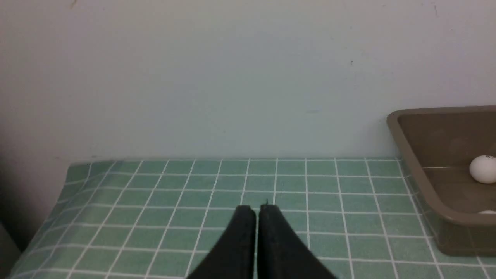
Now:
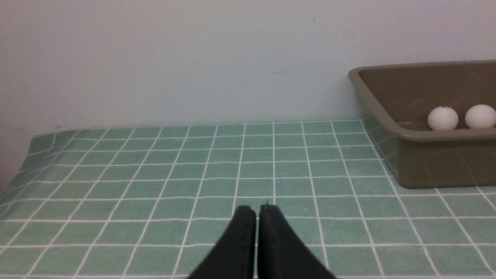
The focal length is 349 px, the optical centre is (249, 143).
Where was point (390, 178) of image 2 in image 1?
[428, 240]
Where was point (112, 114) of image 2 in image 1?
[147, 147]
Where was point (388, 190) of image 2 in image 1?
[426, 255]
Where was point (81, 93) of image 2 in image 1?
[118, 126]
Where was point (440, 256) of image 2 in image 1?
out of view
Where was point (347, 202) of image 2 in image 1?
[384, 265]
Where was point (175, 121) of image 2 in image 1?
[207, 157]
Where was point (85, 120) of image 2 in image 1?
[121, 151]
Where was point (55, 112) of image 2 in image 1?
[92, 142]
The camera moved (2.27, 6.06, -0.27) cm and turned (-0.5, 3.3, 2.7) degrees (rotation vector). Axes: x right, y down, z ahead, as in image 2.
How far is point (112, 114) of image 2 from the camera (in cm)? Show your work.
In image 1: (147, 147)
Lens distortion: small
With the camera's turn undone = (147, 147) rotated by (0.5, -3.3, -2.7) degrees = (125, 149)
Disparity in y = 149 - 114 = 35 px
Pixels from centre = 149 - 143 = 6 px
Depth = (focal length · move down - pixels from centre · move ahead) / disparity = (349 · 6.06 - 6 · (-0.27)) / 35 = (2114.94 - (-1.62)) / 35 = 2116.56 / 35 = 60.5 cm
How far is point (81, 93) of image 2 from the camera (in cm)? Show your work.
In image 1: (118, 126)
Lens distortion: small
With the camera's turn undone = (118, 126) rotated by (0.5, -3.3, -2.7) degrees = (94, 129)
Disparity in y = 129 - 93 = 36 px
Pixels from centre = 129 - 143 = -14 px
Depth = (focal length · move down - pixels from centre · move ahead) / disparity = (349 · 6.06 - (-14) · (-0.27)) / 36 = (2114.94 - 3.78) / 36 = 2111.16 / 36 = 58.6 cm
